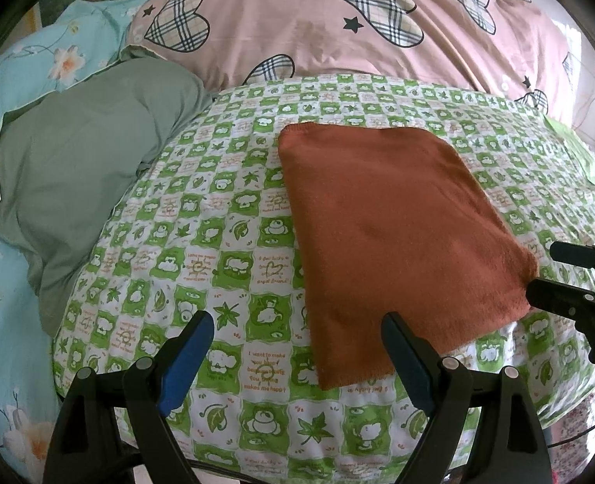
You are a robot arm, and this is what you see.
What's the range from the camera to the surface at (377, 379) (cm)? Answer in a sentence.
As far as I can tell, the surface at (377, 379) is 15.2 cm from the camera.
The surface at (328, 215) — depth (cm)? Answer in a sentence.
In camera coordinates, the surface at (328, 215) has a depth of 20.8 cm.
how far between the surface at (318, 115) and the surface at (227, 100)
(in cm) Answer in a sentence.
The real-world distance between the surface at (318, 115) and the surface at (227, 100) is approximately 23.8 cm.
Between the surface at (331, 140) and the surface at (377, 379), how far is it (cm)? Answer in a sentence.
The distance separating the surface at (377, 379) and the surface at (331, 140) is roughly 28.1 cm.
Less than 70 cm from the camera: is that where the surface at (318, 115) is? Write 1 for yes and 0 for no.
1
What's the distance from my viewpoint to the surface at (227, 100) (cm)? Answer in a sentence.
The distance from the camera to the surface at (227, 100) is 47.1 cm.
